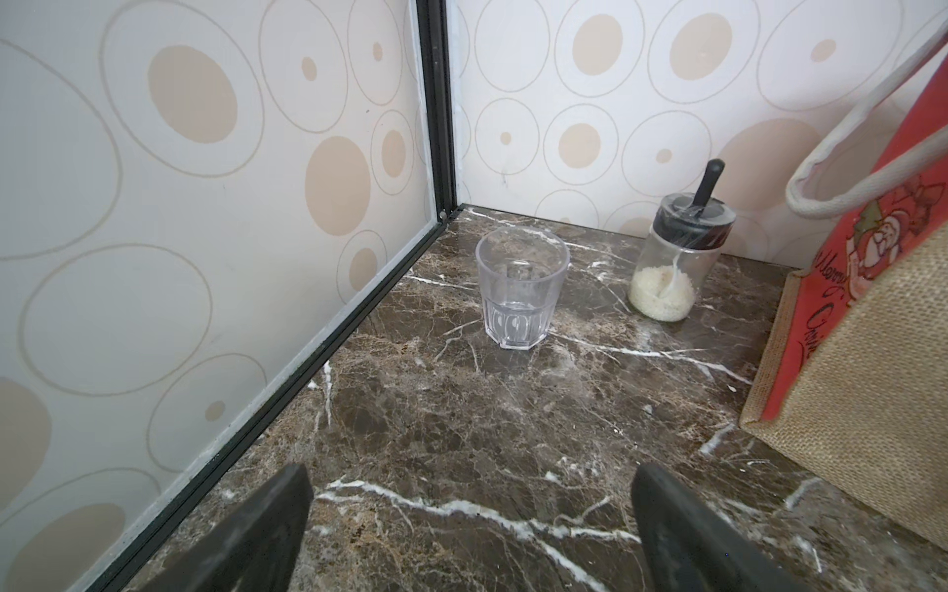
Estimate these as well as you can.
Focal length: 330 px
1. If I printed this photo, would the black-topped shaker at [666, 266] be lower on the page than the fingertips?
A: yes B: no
B
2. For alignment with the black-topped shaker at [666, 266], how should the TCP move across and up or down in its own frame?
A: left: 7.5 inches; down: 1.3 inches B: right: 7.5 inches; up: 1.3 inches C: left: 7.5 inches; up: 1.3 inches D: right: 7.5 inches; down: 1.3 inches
D
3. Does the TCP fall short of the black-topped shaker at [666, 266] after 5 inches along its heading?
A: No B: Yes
B
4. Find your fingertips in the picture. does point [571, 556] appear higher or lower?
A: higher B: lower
B
